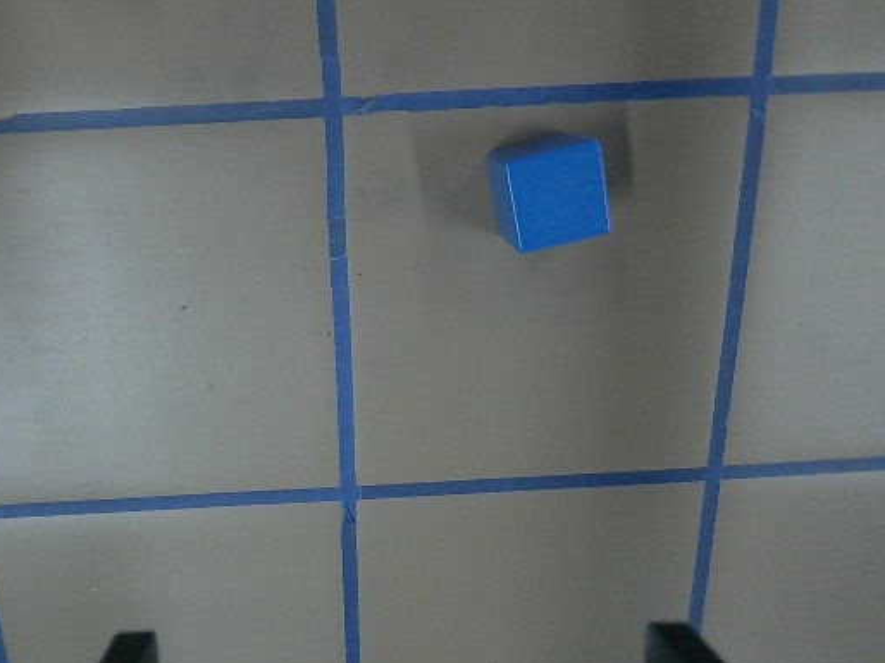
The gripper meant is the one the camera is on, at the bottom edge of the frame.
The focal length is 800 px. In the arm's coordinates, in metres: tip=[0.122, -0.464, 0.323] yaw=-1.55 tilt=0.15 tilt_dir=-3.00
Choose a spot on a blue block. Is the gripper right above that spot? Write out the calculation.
Blue block: at (550, 179)
Spot straight below the gripper: (347, 310)
Offset right in the image ≈ 0.103 m
Offset up in the image ≈ 0.076 m
Image right, in the arm's axes = (cos(yaw), sin(yaw)) = (cos(-1.55), sin(-1.55)) = (0.021, -1.000)
Image up, in the arm's axes = (-sin(yaw), cos(yaw)) = (1.000, 0.021)
Move = offset right × image right + offset up × image up = 0.103 × (0.021, -1.000) + 0.076 × (1.000, 0.021) = (0.078, -0.101) m
New position = tip + move = (0.122, -0.464) + (0.078, -0.101) = (0.200, -0.565) m
Distance to move = √(0.078² + (-0.101)²) = 0.128 m
Lined up (within 0.02 m)? 0.128 ≥ 0.02, so no
